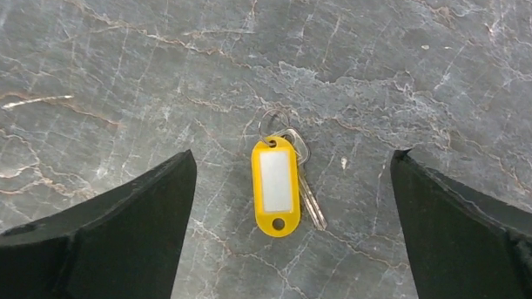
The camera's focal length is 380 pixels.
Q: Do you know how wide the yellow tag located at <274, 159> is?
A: Approx. 2.1 cm.
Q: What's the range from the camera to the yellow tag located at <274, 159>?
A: Approx. 18.2 cm.
